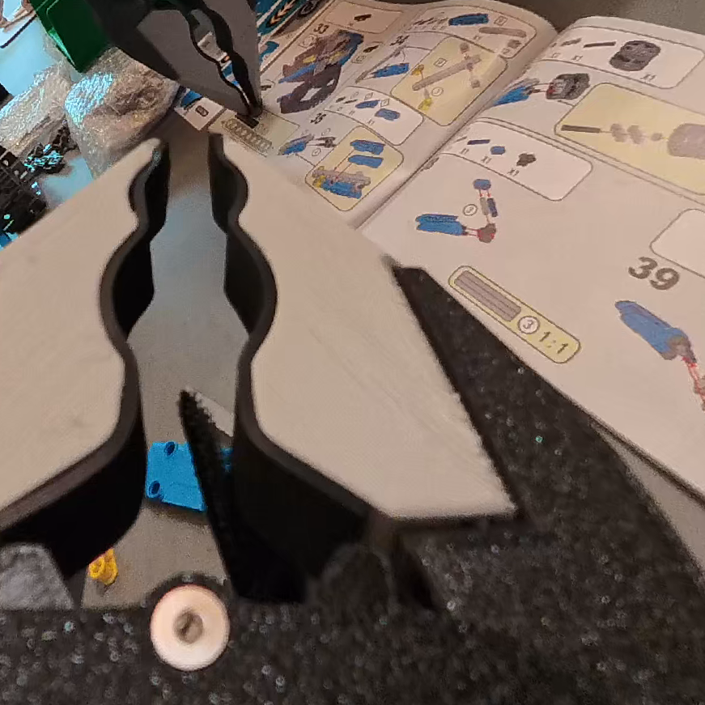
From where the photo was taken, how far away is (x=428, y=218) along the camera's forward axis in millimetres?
257

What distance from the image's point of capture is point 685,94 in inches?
9.20

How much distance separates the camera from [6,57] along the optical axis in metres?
0.919

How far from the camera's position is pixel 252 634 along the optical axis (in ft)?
0.185

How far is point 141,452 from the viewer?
0.079 metres

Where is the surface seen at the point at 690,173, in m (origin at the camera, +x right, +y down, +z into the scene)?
(0.101, -0.058, 0.224)

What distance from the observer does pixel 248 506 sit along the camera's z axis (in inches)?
3.18

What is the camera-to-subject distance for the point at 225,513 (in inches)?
9.75

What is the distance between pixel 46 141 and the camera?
57.3 cm

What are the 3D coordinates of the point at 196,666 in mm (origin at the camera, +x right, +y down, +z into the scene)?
(-13, 24, 57)

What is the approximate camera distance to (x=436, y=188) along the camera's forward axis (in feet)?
0.862

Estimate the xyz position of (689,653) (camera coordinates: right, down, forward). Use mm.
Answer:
(26, 23, 68)
